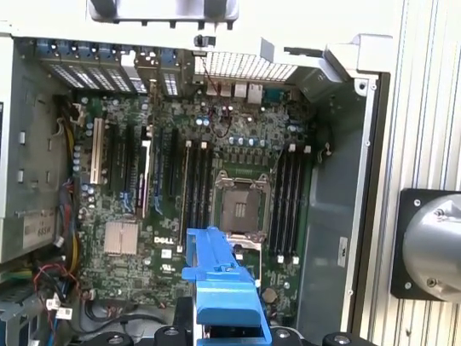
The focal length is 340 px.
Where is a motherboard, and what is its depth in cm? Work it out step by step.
Pixel: (164, 166)
Edge pixels: (79, 191), (306, 205)
Size in the image = √((306 − 79)² + (205 − 191)²) = 227 px
Physical size ≈ 31.0 cm
Depth = focal length × physical size ÷ size in the image = 340 × 31.0 ÷ 227 = 46.4 cm
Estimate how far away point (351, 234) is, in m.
0.320
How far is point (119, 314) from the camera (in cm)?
47.7
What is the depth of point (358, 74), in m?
0.303
